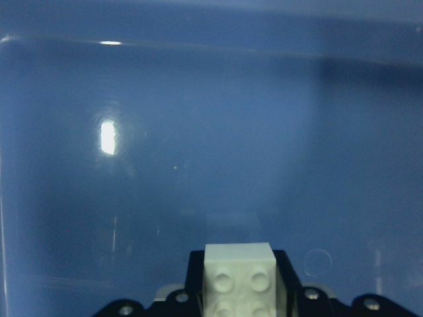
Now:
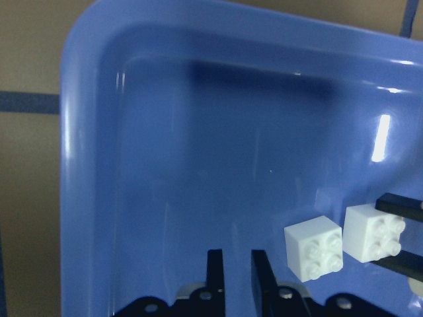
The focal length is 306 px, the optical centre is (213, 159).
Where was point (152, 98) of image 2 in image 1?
[26, 82]
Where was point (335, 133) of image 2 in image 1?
[264, 122]
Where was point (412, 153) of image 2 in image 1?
[399, 152]
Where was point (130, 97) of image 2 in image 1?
[3, 81]
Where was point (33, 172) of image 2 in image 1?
out of view
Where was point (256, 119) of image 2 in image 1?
[150, 104]
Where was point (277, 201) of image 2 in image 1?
[191, 207]
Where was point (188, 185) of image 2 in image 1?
[74, 180]
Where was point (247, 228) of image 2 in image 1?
[153, 239]
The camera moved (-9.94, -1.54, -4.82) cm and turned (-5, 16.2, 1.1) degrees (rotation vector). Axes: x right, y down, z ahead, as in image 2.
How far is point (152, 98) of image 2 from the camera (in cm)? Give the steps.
In image 1: (26, 82)
Lens distortion: small
With the camera's turn undone = (26, 82) rotated by (5, -16.2, -1.1) degrees = (-134, 33)
Parallax in x = -134 - 152 = -286 px
Pixels from centre = -134 - 213 = -347 px
Depth = (focal length × move right - pixels from centre × move ahead) / parallax = (306 × (-9.94) - (-347) × (-4.82)) / (-286) = (-3041.64 - 1672.54) / (-286) = -4714.18 / (-286) = 16.5 cm
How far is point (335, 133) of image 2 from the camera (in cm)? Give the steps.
In image 1: (264, 122)
Lens distortion: small
With the camera's turn undone = (264, 122) rotated by (5, -16.2, -1.1) degrees = (176, 95)
Parallax in x = 176 - 335 = -159 px
Pixels from centre = 176 - 213 = -37 px
Depth = (focal length × move right - pixels from centre × move ahead) / parallax = (306 × (-9.94) - (-37) × (-4.82)) / (-159) = (-3041.64 - 178.34) / (-159) = -3219.98 / (-159) = 20.3 cm
